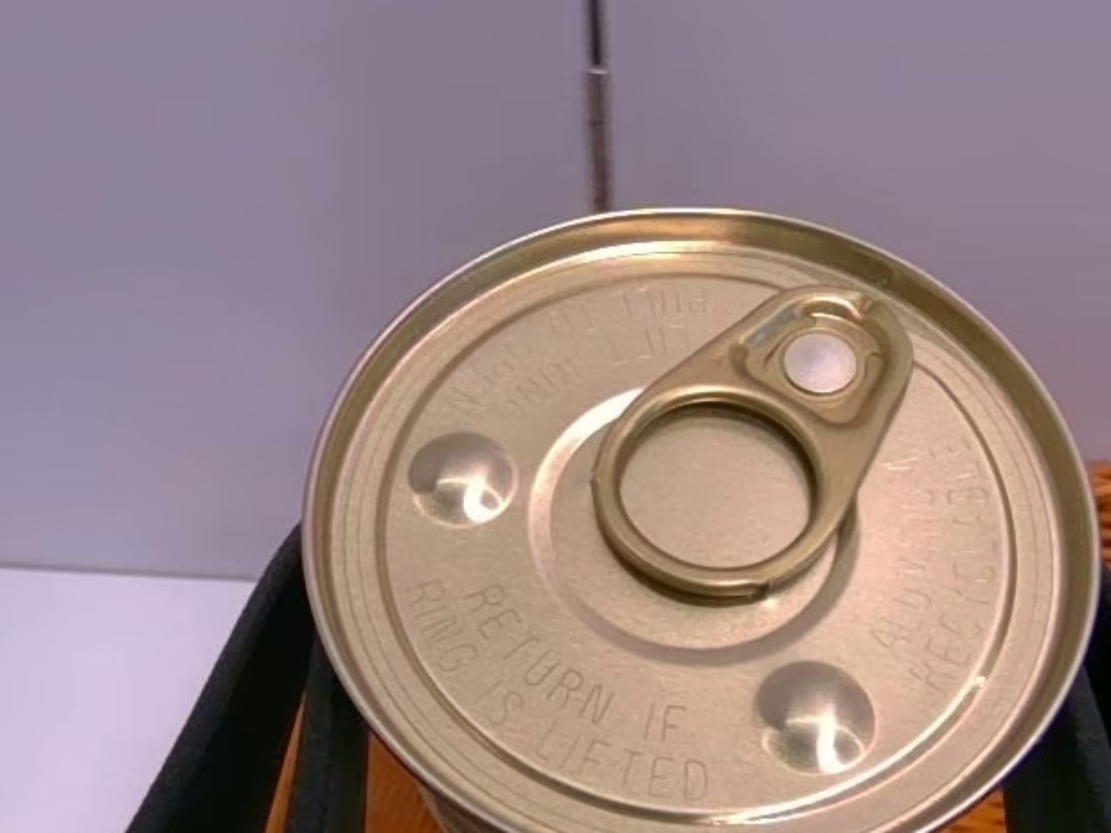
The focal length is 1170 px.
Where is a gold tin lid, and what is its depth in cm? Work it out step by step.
Pixel: (705, 531)
Edges: (304, 547), (1097, 547)
Apparent size = 1097 − 304 = 793 px
Actual size ≈ 6.7 cm
Depth = focal length × actual size / apparent size = 1170 × 6.7 / 793 = 9.9 cm
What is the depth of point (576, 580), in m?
0.097
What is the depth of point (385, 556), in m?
0.099
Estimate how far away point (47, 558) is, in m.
0.443
